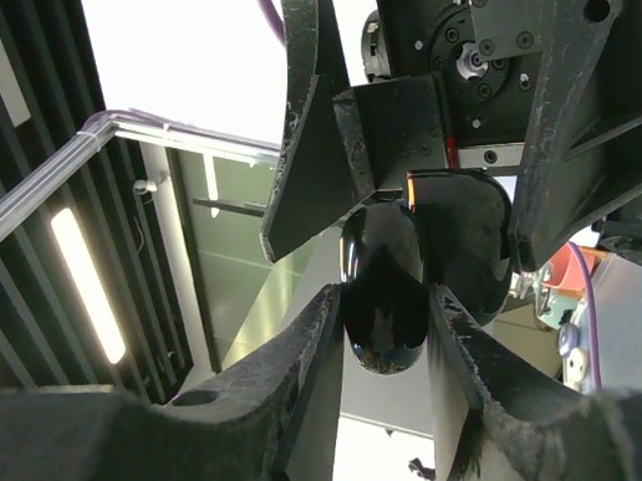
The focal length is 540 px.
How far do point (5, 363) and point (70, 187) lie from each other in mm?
842

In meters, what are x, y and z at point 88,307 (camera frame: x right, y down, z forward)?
(-1.200, 0.350, 2.988)

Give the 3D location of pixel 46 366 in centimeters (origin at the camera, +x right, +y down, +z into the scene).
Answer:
(-132.3, 61.1, 281.0)

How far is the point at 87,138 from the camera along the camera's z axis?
964 millimetres

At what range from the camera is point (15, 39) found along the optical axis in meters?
2.23

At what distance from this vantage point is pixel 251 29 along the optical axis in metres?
0.81

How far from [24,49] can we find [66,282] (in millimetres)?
1118

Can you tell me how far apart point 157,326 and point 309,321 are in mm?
3815

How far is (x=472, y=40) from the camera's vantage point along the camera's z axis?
0.22 metres

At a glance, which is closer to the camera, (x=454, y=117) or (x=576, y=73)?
(x=576, y=73)

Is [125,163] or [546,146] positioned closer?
[546,146]

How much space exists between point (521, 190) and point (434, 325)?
52 millimetres

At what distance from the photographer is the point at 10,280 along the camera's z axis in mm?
2481

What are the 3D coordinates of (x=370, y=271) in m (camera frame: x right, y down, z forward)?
(0.012, 0.007, 0.128)

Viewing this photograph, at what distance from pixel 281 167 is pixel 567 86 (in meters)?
0.11

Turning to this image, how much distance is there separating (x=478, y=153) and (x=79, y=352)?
3.14 metres

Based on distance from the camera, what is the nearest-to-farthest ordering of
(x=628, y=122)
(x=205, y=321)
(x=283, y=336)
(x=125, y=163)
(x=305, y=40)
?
1. (x=283, y=336)
2. (x=628, y=122)
3. (x=305, y=40)
4. (x=125, y=163)
5. (x=205, y=321)

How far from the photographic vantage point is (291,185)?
207 mm

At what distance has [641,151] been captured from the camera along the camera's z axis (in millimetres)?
176

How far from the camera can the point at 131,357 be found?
356.1 centimetres

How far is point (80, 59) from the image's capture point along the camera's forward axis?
255.6 centimetres

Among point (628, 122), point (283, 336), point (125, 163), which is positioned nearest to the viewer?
point (283, 336)

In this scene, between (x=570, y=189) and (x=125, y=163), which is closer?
(x=570, y=189)
